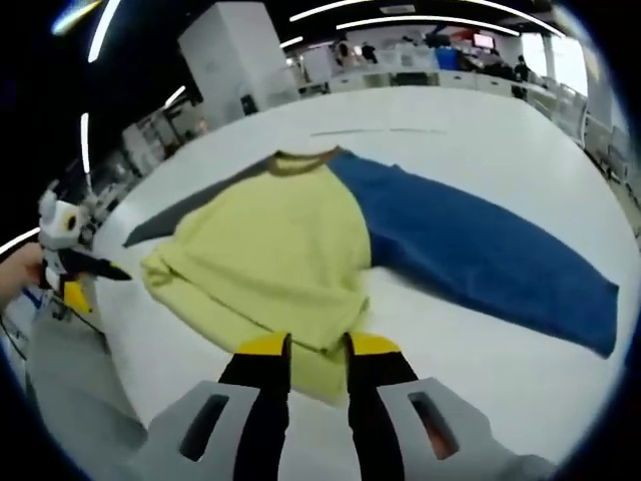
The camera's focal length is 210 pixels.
What's the camera depth reading for the collar located at (300, 160), in millimeters?
Answer:
337
Does the camera see the blue sleeve located at (481, 241) from a shorter distance than the surface at (474, 100)? Answer yes or no.
Answer:
Yes
Could you estimate how far the surface at (239, 258) is from the camera, in millimeters?
Answer:
215
